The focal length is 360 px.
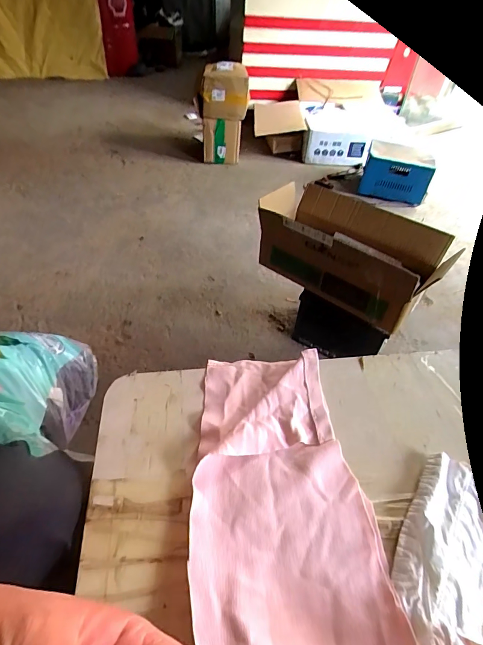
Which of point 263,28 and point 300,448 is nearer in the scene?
point 300,448

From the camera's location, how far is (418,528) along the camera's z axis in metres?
0.28

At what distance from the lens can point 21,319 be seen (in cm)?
102.3

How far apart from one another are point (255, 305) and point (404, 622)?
91.5 centimetres

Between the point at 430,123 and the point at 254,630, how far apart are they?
2.15m

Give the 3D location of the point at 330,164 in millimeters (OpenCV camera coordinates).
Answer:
(409, -728, 1665)

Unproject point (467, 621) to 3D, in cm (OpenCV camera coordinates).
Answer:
(15.2, 20.1, 24.4)

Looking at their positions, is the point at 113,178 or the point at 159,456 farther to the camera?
the point at 113,178

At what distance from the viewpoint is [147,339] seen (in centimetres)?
100.6

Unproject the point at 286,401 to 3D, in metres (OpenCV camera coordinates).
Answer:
(0.045, 0.080, 0.366)

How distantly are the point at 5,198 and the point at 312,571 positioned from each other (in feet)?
6.35

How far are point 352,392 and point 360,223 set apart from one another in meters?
0.60

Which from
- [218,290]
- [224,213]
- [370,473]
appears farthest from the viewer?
[224,213]

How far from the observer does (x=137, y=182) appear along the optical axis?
1691 mm

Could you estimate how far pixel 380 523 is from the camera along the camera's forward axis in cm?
29.4

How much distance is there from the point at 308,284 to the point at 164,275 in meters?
0.55

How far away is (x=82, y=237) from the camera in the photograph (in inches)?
54.41

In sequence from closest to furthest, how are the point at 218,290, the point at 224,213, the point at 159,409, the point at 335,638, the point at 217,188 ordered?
the point at 335,638
the point at 159,409
the point at 218,290
the point at 224,213
the point at 217,188

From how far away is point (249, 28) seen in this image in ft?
5.38

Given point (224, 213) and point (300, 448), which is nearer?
point (300, 448)

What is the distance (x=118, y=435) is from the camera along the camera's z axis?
1.115 feet

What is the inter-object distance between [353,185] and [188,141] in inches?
36.74

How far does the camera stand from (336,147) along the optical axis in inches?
62.05
